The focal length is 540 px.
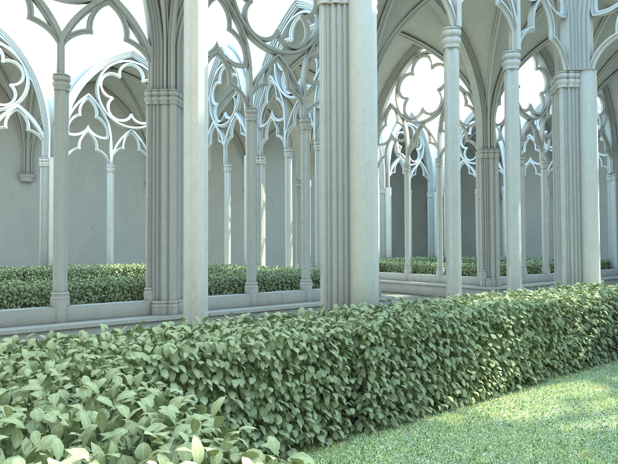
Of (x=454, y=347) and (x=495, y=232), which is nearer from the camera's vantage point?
(x=454, y=347)

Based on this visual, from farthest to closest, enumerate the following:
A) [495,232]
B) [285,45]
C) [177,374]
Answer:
1. [495,232]
2. [285,45]
3. [177,374]

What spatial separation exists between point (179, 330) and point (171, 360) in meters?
0.61

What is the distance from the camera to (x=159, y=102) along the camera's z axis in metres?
8.86

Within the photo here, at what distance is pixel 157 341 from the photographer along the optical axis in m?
3.30

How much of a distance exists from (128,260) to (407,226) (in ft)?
36.9

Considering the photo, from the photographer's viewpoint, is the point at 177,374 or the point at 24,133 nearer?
the point at 177,374

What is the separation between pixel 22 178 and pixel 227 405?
1861 centimetres

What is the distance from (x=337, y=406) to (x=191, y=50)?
3.00 metres

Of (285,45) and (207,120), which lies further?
(285,45)

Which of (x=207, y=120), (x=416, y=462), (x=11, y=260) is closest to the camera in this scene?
(x=416, y=462)

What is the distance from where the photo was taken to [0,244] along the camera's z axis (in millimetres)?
18553

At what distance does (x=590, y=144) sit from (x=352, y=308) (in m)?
5.30

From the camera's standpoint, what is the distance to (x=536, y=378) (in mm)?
5434

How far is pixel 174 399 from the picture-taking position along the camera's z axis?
1924 mm

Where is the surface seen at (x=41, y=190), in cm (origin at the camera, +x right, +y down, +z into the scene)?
(-779, -120, 1557)

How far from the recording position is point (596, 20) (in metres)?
14.9

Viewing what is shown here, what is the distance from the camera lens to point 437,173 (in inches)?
628

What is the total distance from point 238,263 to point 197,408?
887 inches

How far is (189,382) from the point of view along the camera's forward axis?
3160 mm

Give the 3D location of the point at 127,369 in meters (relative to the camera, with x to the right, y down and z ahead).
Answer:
(-0.89, 0.67, 2.61)

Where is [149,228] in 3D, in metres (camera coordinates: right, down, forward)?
(-2.63, -0.06, 8.82)

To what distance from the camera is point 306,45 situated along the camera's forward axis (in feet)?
36.0
